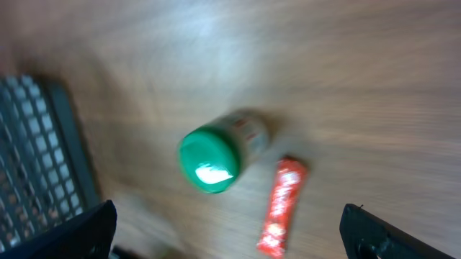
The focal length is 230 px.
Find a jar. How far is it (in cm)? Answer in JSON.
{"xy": [226, 144], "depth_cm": 21.6}
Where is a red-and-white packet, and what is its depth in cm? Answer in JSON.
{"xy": [292, 171], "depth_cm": 26.4}
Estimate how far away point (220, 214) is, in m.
0.361
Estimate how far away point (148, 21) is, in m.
0.313
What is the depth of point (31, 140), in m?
0.424
